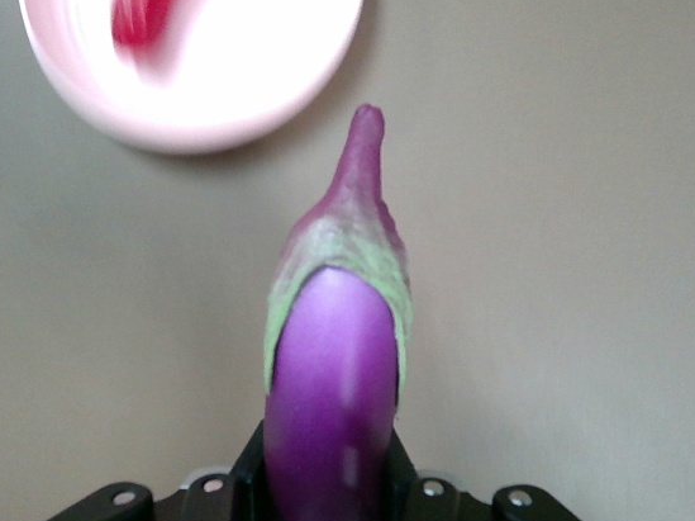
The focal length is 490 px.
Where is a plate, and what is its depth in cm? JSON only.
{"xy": [255, 42], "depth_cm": 27.6}
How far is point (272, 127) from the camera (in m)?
0.272
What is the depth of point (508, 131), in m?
0.278
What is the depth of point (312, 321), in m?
0.110
